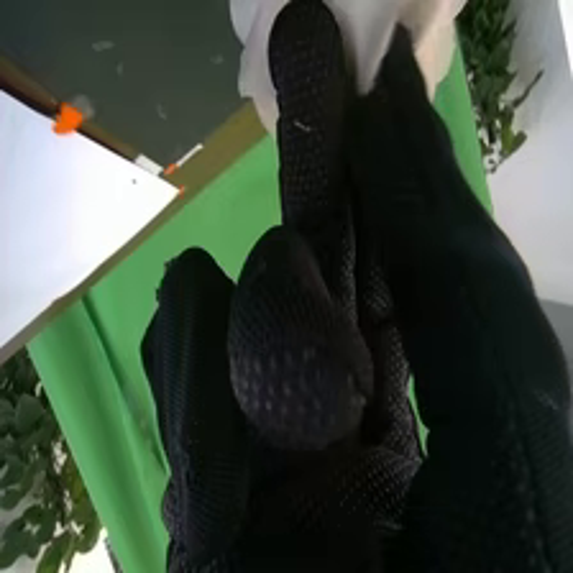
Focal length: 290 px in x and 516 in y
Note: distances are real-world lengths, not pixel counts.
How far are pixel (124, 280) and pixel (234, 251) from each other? 0.47 m.
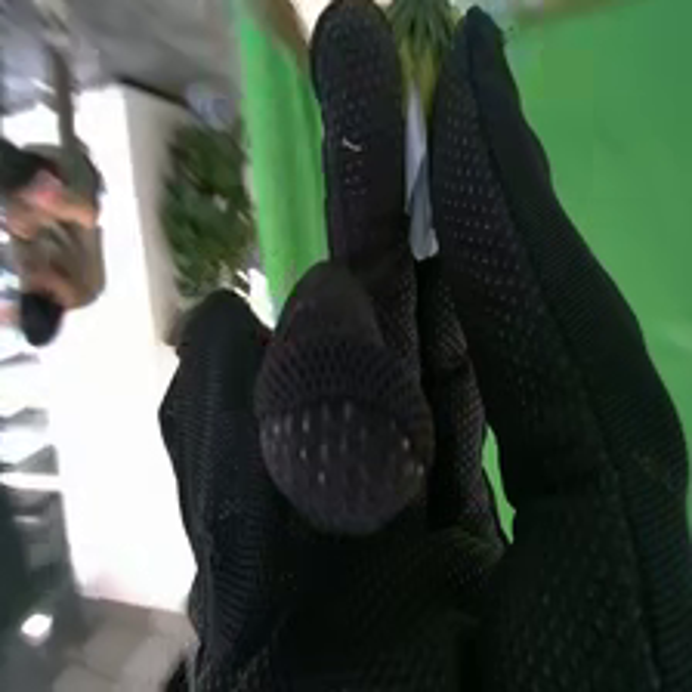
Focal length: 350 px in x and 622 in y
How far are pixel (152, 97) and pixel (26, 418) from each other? 2.36 m.
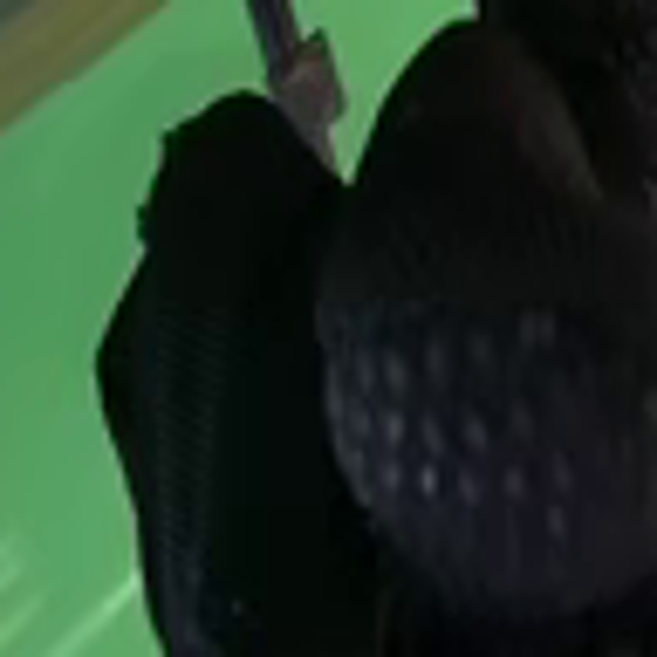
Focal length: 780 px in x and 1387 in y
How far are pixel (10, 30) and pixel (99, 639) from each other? 1.09 m.
